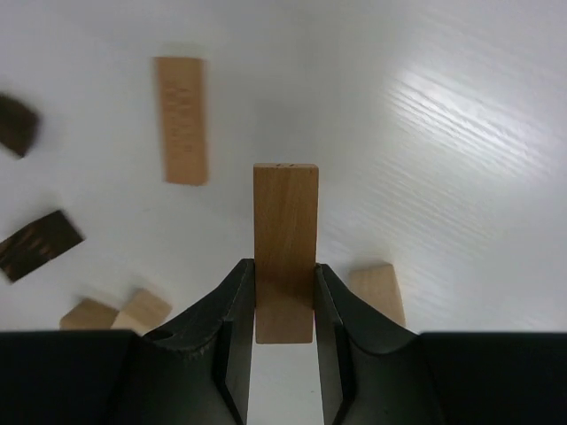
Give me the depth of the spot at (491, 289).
22.7 cm
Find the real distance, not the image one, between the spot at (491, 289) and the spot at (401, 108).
13.3 cm
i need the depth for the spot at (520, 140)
19.1 cm
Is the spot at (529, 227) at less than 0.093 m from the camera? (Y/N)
N
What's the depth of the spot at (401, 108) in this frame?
19.7 cm
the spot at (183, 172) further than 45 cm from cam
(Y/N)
N
